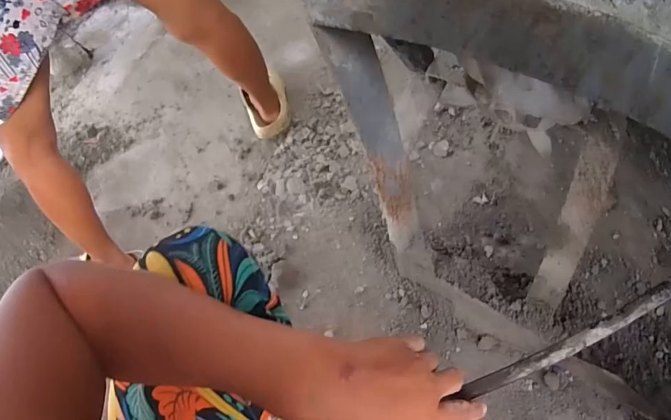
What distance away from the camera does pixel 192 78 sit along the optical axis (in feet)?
3.821

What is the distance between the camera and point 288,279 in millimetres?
778

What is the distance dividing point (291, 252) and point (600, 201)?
0.553 meters

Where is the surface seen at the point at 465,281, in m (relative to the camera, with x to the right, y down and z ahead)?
(0.206, 0.107, 0.649)

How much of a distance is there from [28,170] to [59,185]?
62mm

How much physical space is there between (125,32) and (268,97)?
1.039 m

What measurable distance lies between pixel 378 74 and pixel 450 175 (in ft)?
1.560

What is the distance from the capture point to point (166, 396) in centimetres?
30.4

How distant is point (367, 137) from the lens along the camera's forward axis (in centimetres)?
42.0

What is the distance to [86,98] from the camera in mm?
1332

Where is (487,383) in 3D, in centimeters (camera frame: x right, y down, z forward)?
(13.1, 13.6, 32.0)

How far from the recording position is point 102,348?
0.239 m

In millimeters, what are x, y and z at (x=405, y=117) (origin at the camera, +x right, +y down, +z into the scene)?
(97, -124, 571)

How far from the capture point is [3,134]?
0.512 m

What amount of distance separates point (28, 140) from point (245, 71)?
40.1 cm

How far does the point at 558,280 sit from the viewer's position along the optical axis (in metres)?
0.546

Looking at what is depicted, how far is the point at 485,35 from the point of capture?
0.216 m
